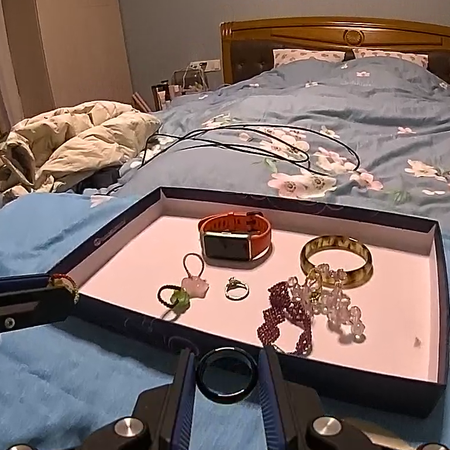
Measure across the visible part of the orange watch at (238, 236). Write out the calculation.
True span: about 6.2 cm
Opposite edges: (200, 238), (271, 235)
Span in pixels = sqrt((271 - 200)^2 + (238 - 235)^2) = 71 px
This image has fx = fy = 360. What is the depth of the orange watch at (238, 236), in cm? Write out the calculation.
Depth = focal length * true span / span in pixels = 360 * 6.2 / 71 = 31.4 cm
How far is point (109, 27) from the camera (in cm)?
230.1
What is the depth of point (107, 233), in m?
0.34
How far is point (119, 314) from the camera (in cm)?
23.8
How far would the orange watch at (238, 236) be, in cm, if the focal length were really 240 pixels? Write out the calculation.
Depth = focal length * true span / span in pixels = 240 * 6.2 / 71 = 21.0 cm
